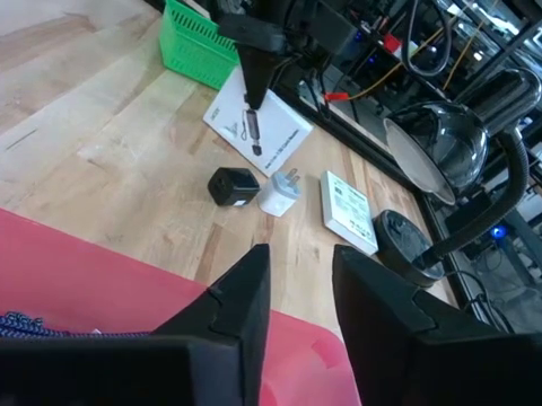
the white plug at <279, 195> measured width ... 3.5 cm
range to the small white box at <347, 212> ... 49.5 cm
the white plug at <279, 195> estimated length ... 5.6 cm
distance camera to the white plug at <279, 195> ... 40.3 cm
